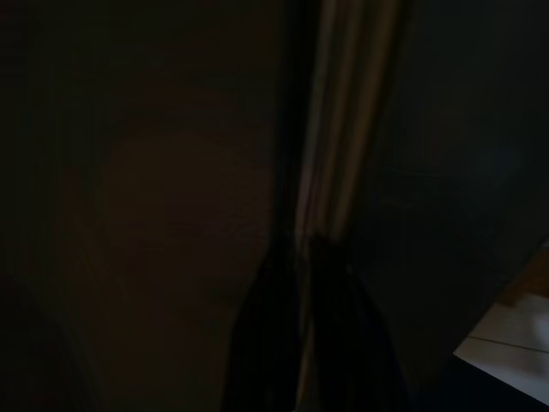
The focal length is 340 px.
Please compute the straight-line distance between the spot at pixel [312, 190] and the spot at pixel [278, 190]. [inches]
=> 0.4 inches
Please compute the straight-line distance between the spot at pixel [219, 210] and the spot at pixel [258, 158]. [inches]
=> 0.8 inches
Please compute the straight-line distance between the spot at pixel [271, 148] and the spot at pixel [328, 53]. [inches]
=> 1.0 inches
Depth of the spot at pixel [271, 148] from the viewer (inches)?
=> 3.4 inches
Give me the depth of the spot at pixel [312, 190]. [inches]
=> 3.5 inches
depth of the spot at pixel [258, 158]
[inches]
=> 3.5 inches
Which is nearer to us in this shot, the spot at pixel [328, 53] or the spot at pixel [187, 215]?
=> the spot at pixel [328, 53]
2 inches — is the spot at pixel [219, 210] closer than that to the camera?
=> no
